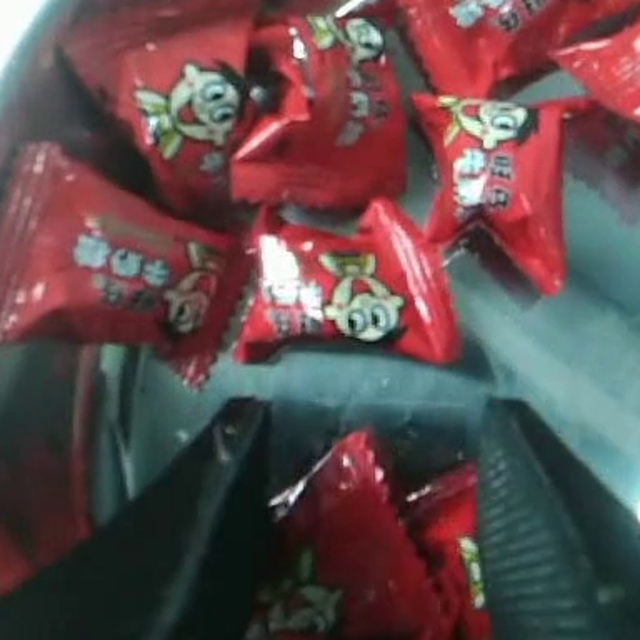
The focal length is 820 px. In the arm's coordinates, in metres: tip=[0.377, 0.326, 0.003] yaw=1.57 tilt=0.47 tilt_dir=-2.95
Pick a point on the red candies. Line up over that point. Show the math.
Red candies: pixel (352, 540)
Spot straight below the gripper: (379, 458)
Gap right in the image ≈ -0.003 m
Gap up in the image ≈ -0.010 m
Image right, in the arm's axes = (cos(yaw), sin(yaw)) = (cos(1.57), sin(1.57)) = (0.001, 1.000)
Image up, in the arm's axes = (-sin(yaw), cos(yaw)) = (-1.000, 0.001)
Move = gap right · image right + gap up · image up = -0.003 · (0.001, 1.000) + (-0.010) · (-1.000, 0.001) = (0.010, -0.003) m
Target = tip + move = (0.377, 0.326) + (0.010, -0.003) = (0.387, 0.323) m
Distance to move = √(0.010² + (-0.003)²) = 0.010 m
Lined up before moving (within 0.02 m)? 0.010 < 0.02, so yes
